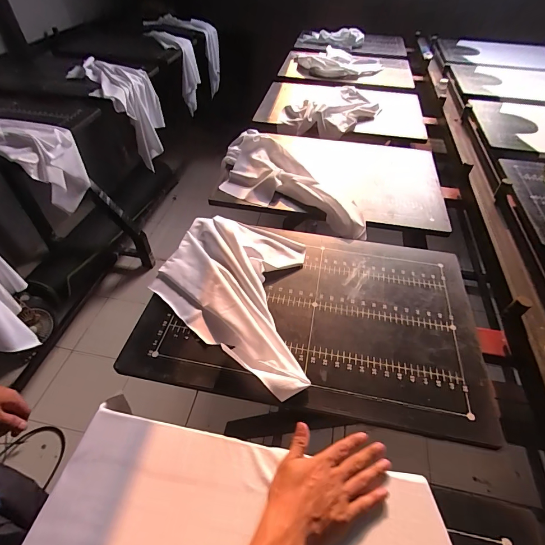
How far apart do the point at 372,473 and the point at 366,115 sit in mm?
1221

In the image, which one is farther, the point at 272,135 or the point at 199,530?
the point at 272,135

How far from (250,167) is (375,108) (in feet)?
2.19

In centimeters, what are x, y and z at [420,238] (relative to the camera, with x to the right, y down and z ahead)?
(36.5, -8.4, 82.0)

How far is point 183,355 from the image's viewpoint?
0.56 meters

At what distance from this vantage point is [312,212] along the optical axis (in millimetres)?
852

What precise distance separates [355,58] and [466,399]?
2.06 metres

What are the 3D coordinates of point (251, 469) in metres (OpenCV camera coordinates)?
(-0.028, 0.263, 0.446)

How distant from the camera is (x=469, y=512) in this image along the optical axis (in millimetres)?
421

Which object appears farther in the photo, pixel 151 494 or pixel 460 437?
pixel 460 437

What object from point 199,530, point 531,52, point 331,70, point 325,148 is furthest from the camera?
point 531,52

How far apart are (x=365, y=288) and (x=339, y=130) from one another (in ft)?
2.46

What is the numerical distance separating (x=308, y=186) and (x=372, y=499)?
68.5cm

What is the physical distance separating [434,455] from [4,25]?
2.56 m

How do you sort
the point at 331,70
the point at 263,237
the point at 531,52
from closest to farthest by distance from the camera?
1. the point at 263,237
2. the point at 331,70
3. the point at 531,52

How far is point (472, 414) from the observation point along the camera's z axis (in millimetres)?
501

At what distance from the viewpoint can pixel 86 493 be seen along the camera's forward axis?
1.401 ft

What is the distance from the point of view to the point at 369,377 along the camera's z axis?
0.54 m

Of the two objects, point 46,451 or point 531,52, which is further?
point 531,52

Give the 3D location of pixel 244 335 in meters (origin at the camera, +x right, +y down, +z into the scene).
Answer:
(-0.047, 0.108, 0.569)

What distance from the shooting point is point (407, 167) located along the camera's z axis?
113.1 cm

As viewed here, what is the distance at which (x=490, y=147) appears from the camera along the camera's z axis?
115.1 centimetres

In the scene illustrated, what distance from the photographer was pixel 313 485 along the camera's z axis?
40.5 cm
